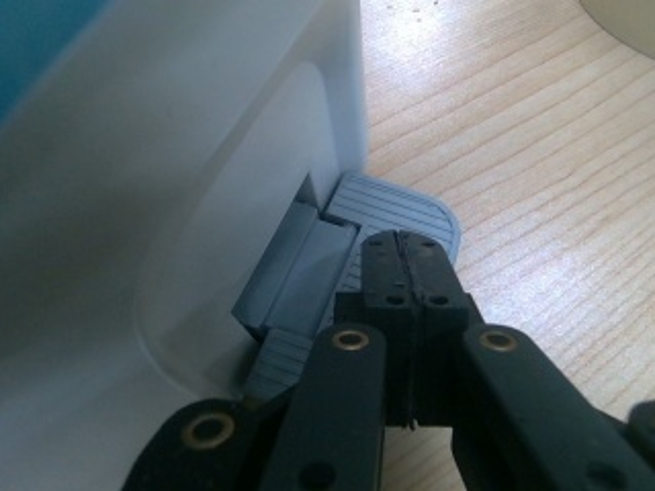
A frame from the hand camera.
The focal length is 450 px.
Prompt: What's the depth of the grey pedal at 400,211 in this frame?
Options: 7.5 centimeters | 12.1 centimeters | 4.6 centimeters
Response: 12.1 centimeters

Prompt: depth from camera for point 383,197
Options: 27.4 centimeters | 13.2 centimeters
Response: 13.2 centimeters

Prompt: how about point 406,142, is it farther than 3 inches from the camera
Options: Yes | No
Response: Yes

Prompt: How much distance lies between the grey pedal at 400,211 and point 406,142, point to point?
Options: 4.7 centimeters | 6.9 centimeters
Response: 4.7 centimeters

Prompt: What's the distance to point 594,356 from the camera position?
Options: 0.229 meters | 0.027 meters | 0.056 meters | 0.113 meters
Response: 0.113 meters

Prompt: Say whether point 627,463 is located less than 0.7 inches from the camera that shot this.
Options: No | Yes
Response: No

